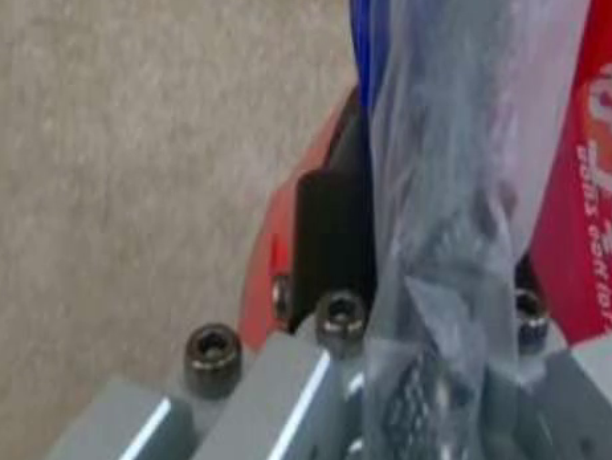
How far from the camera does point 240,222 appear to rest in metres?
0.508

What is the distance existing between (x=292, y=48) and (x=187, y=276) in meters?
0.195

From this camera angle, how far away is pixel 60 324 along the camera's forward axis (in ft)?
1.459

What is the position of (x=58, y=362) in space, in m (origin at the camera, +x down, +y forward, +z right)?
(0.065, 0.437, -0.162)

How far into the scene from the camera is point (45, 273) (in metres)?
0.453

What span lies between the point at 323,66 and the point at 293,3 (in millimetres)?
59

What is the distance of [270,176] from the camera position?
1.738 ft

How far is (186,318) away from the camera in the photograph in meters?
0.470

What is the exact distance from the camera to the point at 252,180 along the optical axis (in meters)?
0.523

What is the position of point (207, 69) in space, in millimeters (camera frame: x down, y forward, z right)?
(-103, 549, -83)

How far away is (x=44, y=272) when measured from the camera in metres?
0.453

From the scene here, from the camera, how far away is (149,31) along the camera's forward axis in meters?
0.544

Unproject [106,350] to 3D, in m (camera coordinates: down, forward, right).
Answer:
(0.060, 0.448, -0.134)

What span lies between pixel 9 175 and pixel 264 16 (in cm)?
24.0

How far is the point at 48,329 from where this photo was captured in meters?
0.441
